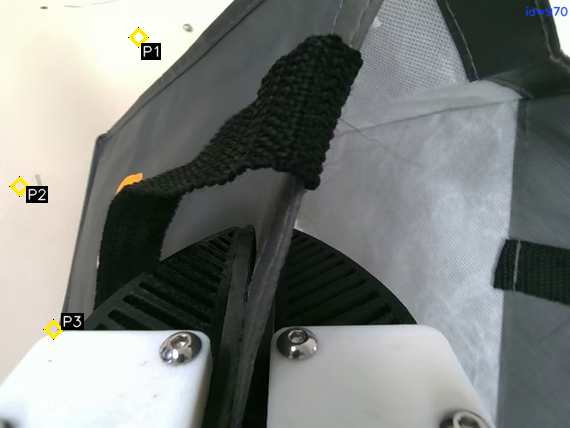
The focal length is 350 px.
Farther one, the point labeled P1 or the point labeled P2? the point labeled P1
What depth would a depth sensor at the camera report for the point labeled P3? 393 mm
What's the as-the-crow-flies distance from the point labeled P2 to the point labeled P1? 288 mm
